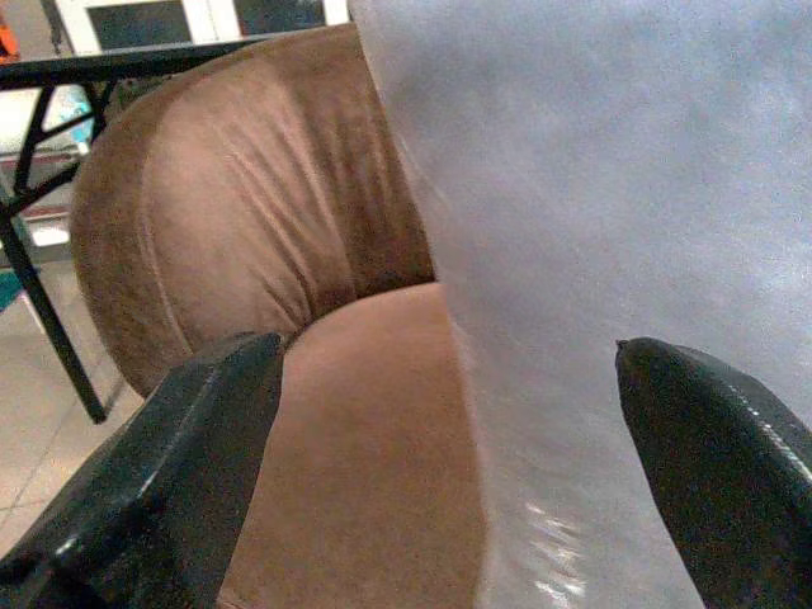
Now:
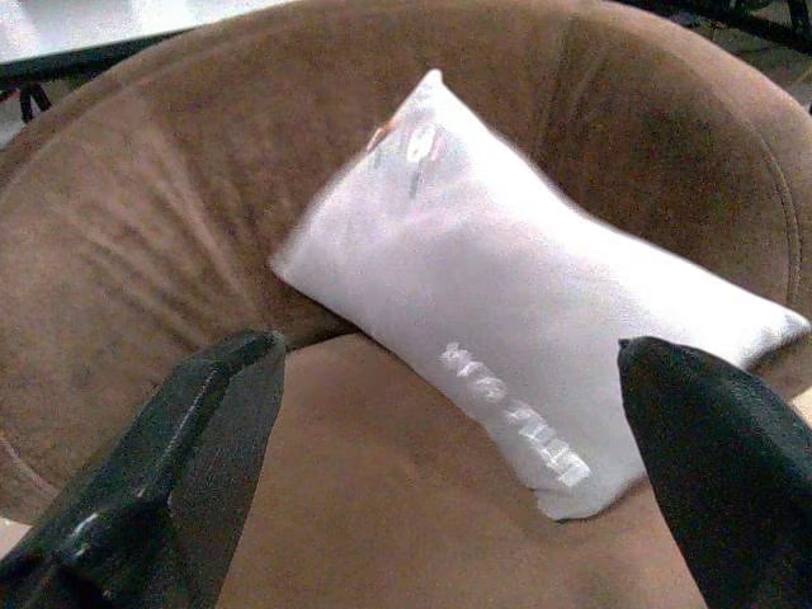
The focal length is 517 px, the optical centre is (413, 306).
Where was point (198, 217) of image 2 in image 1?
[308, 157]
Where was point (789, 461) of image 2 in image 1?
on the gripper
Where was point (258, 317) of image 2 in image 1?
[344, 256]
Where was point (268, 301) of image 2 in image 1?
[354, 241]
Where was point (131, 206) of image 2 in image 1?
[261, 135]
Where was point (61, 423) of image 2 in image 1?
[202, 287]
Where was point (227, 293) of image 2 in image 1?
[323, 226]
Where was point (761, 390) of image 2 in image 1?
on the gripper
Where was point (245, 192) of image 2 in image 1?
[346, 142]
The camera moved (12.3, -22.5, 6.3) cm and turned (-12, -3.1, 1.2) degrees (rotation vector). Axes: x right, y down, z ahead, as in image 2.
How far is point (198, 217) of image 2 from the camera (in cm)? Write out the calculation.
Same point in image 1: (308, 157)
Lens distortion: small
With the camera's turn undone = (308, 157) rotated by (12, 3.1, -1.2) degrees = (325, 35)
Parallax in y = 35 - 217 = -182 px
Pixels from centre = 35 - 306 = -271 px
Depth = (focal length * move down - pixels from centre * move ahead) / parallax = (517 * (-22.5) - (-271) * 6.3) / (-182) = (-11632.5 - (-1707.3)) / (-182) = -9925.2 / (-182) = 54.5 cm
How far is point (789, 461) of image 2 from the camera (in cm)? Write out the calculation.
Same point in image 1: it moves with the camera, so can't triangulate
Depth by eye: about 6.1 cm
